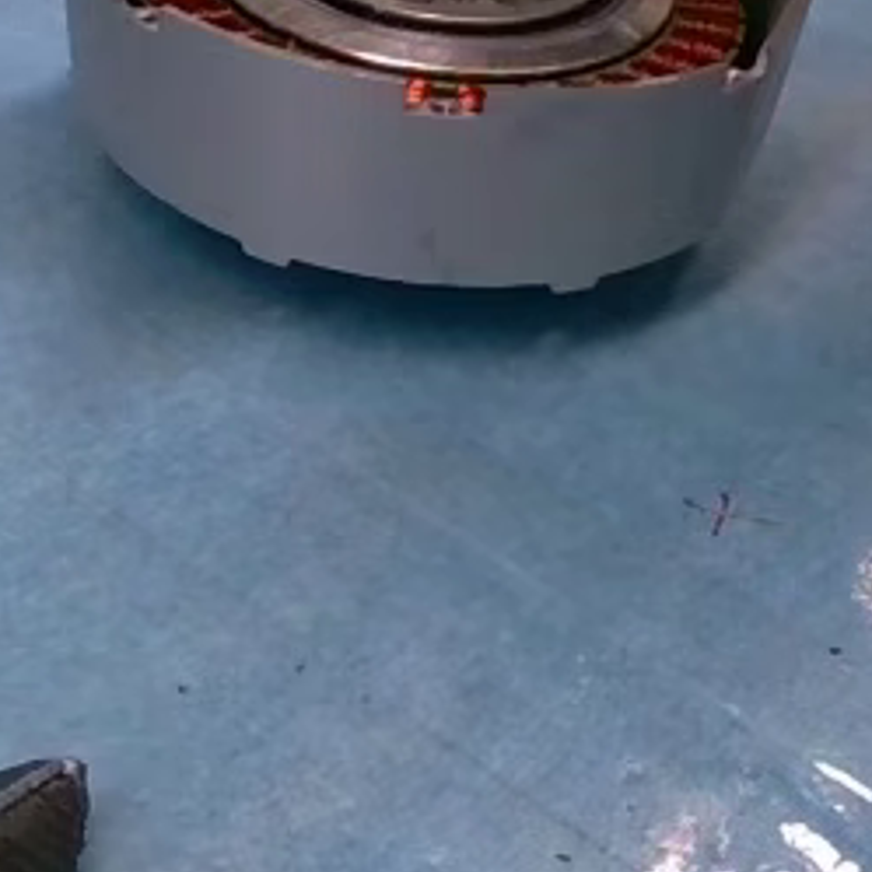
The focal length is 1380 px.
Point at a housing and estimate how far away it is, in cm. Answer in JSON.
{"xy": [404, 152], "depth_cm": 13.8}
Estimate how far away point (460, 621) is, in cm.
12.8
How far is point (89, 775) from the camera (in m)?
0.111
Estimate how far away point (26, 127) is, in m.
0.170
